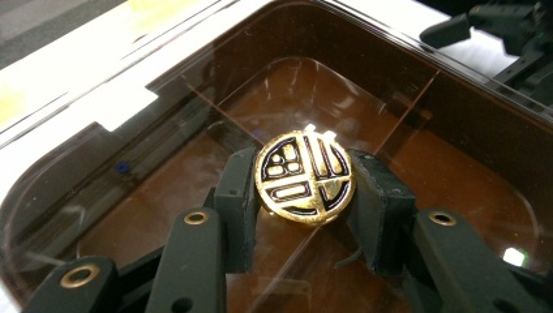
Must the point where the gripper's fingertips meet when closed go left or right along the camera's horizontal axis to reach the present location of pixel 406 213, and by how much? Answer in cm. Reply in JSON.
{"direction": "right", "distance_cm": 2.3}

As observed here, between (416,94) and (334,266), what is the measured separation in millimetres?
142

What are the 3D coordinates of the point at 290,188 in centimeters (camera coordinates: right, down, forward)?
(0.4, 0.9, 8.2)

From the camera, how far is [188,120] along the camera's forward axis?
0.213 meters

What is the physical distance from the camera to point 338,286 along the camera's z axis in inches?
7.07

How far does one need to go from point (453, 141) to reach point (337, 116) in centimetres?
9.2

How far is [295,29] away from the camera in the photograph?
0.243 m

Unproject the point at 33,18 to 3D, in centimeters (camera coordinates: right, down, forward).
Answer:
(-90.1, -51.1, 104.2)

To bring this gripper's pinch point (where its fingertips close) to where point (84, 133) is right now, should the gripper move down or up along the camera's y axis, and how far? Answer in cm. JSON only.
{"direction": "up", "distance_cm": 2.0}

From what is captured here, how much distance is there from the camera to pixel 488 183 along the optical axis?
212mm

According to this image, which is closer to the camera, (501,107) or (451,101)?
(501,107)

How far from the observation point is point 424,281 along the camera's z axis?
0.215 ft

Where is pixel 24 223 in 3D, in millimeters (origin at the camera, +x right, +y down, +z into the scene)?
(-130, 34, 145)

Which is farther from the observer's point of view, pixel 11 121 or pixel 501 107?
pixel 11 121

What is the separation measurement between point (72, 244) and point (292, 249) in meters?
0.140

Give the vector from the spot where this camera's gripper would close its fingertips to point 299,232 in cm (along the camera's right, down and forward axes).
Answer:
(0.6, 4.4, 8.0)

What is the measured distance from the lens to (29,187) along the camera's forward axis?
5.64 inches

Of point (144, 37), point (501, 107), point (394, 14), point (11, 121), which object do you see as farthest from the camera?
point (394, 14)

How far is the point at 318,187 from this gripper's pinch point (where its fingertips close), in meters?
0.031

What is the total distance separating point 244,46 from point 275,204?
175 mm

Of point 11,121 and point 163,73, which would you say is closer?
point 163,73

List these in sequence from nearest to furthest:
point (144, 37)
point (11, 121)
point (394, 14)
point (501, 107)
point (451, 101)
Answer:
point (501, 107), point (451, 101), point (11, 121), point (144, 37), point (394, 14)

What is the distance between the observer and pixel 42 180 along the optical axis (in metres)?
0.148

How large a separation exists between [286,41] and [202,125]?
10.6 centimetres

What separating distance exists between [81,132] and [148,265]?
128 millimetres

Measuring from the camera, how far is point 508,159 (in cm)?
20.0

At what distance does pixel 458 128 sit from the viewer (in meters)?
0.212
